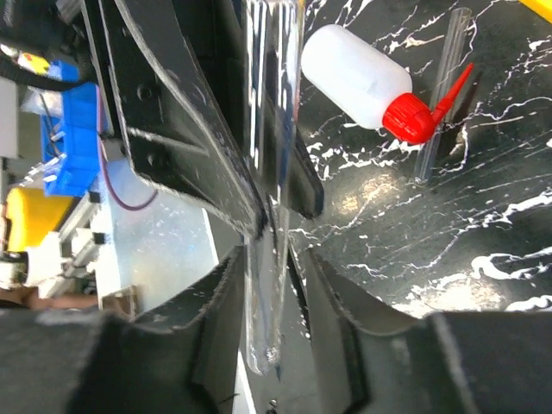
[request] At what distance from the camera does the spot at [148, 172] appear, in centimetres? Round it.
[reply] 16 centimetres
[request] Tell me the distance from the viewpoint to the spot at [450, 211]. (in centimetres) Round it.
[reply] 28 centimetres
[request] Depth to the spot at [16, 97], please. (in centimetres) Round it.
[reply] 222 centimetres
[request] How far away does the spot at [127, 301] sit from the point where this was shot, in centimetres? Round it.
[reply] 65 centimetres
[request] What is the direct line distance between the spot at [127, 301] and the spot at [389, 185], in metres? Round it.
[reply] 0.56 metres
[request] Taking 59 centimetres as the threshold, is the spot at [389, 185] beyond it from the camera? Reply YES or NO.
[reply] NO
